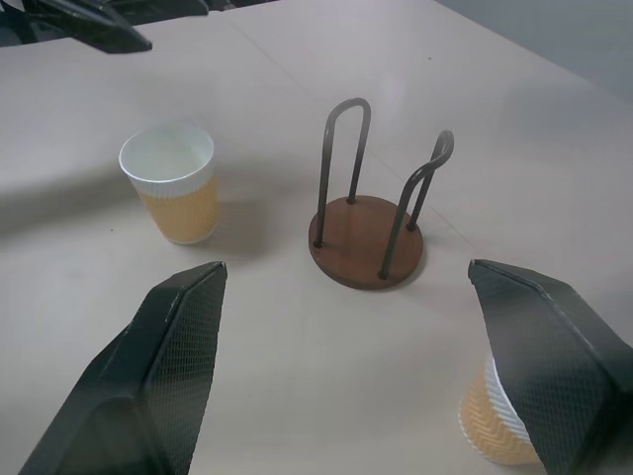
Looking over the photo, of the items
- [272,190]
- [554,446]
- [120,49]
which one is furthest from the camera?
[272,190]

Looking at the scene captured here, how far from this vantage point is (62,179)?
0.41 metres

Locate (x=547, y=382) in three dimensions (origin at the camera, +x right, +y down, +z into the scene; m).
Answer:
(0.043, 0.027, 0.071)

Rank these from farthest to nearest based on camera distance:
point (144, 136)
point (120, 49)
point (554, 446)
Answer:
point (144, 136)
point (120, 49)
point (554, 446)

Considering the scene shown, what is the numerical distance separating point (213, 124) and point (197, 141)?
0.16m

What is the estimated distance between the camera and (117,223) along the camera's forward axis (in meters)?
0.37

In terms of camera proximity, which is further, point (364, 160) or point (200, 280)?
point (364, 160)

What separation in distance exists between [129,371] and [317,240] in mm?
288

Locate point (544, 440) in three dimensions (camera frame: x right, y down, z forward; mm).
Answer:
(43, 38, 72)

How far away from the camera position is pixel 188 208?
319 millimetres

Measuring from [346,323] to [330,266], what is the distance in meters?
0.05

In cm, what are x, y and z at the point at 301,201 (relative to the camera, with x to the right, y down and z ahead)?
(-1.0, -3.6, 39.4)

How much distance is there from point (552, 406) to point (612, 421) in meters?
0.01

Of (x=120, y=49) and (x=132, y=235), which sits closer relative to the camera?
(x=120, y=49)

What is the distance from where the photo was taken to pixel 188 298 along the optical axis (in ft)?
0.25

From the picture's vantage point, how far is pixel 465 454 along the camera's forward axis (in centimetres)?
25.5

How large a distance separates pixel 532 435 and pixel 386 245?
0.28 m

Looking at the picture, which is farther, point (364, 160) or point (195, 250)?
point (364, 160)

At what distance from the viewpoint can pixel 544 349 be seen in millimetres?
72

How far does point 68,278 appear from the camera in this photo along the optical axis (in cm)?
33.1

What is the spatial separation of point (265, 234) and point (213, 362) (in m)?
0.28

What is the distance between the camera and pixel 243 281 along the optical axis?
13.08 inches

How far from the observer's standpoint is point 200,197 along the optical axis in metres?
0.32
